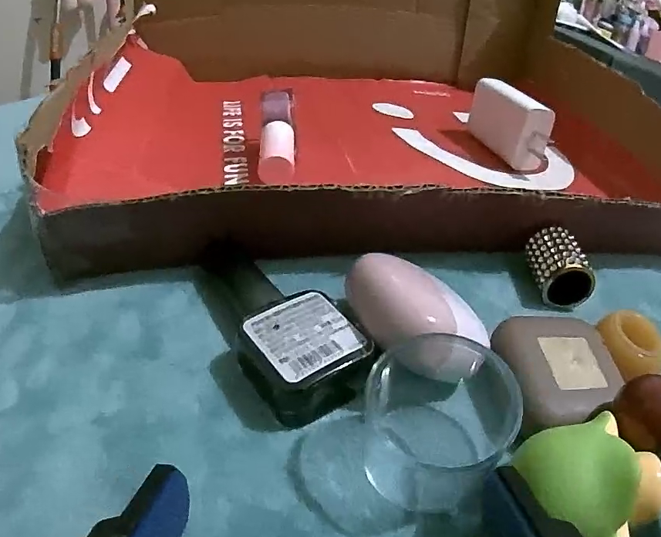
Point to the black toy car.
Black toy car not found

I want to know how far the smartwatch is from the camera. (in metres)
No smartwatch in view

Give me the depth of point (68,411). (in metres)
0.131

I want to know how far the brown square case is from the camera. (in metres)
0.141

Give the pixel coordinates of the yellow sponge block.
Not in frame

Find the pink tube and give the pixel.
(277,136)

